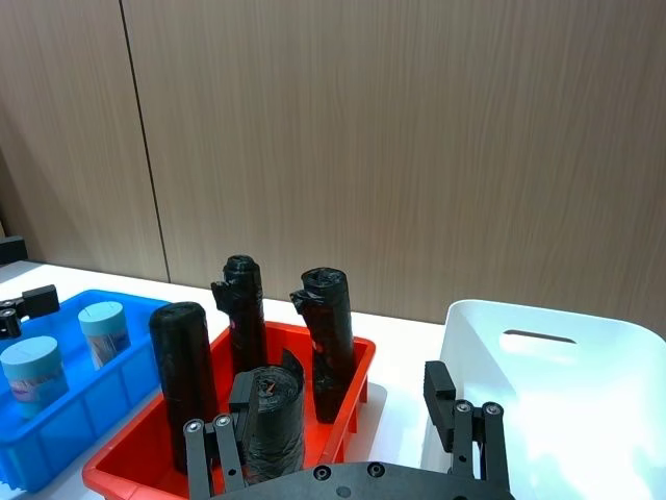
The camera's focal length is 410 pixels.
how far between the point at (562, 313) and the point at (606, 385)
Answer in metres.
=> 0.088 metres
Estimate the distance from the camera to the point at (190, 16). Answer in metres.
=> 0.578 metres
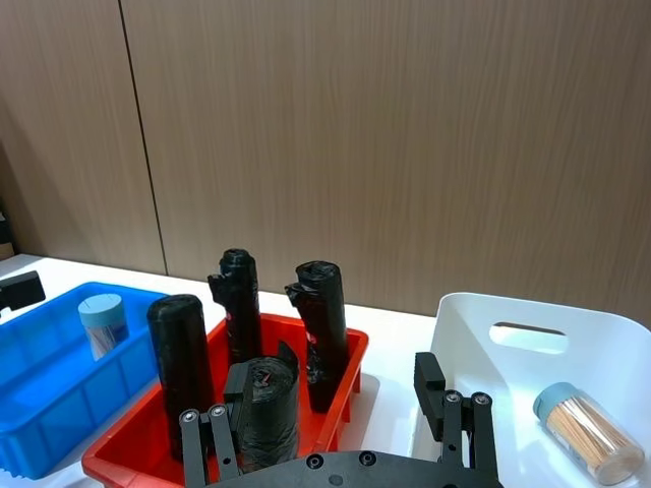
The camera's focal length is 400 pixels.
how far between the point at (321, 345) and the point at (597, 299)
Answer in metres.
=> 0.398 metres
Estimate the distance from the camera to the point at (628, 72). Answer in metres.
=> 0.446 metres
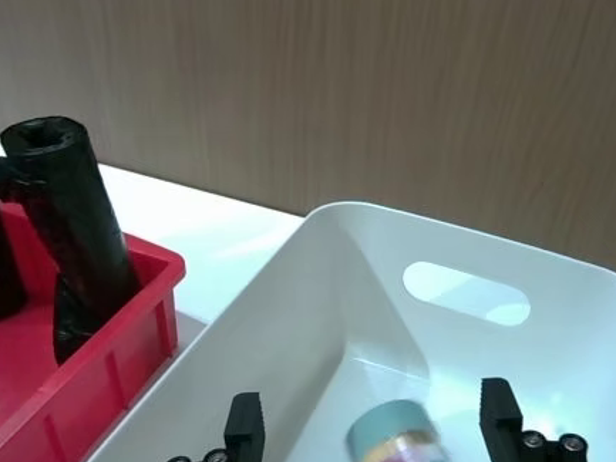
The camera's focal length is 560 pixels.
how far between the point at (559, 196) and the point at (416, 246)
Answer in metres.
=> 0.170 metres
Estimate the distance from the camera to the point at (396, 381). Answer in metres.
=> 0.375 metres
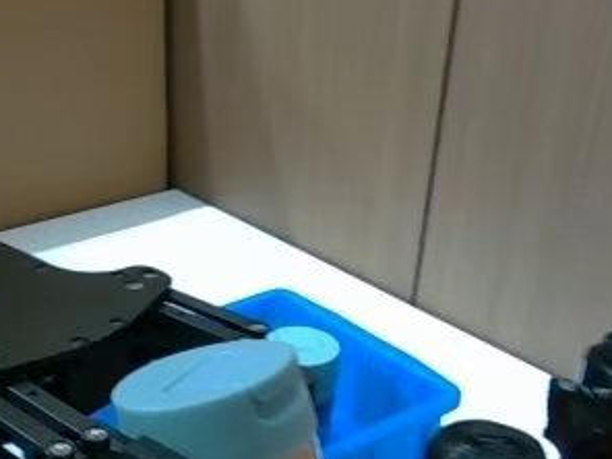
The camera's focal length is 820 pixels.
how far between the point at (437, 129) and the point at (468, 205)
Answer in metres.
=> 0.069 metres
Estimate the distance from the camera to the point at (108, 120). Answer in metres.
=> 0.919 metres
